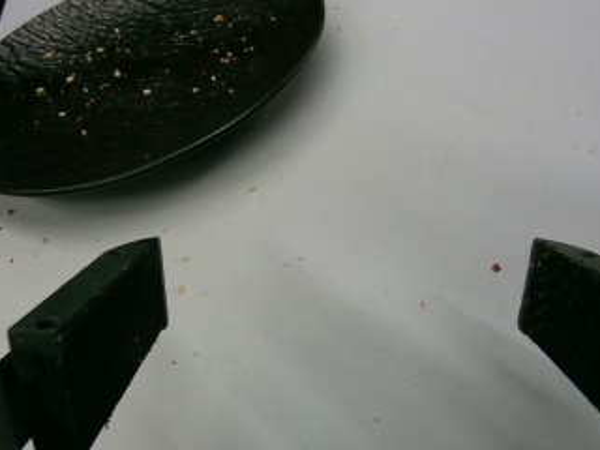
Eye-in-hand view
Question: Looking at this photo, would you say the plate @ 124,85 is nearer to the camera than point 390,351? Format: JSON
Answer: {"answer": false}

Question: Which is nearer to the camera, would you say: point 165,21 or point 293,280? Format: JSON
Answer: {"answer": "point 293,280"}

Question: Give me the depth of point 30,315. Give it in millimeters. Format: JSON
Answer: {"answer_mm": 62}

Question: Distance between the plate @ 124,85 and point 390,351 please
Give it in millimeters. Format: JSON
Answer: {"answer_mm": 196}

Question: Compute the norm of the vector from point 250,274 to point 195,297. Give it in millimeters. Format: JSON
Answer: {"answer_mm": 21}

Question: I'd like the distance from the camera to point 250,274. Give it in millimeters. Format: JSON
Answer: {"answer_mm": 145}

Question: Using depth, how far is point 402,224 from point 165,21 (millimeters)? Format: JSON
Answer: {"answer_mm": 207}

